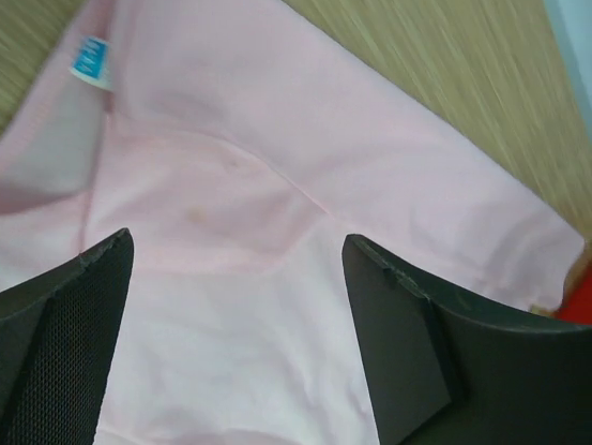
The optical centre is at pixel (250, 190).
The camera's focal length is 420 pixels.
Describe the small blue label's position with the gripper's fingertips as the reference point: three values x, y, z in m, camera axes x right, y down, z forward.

(-0.084, -0.087, 0.078)

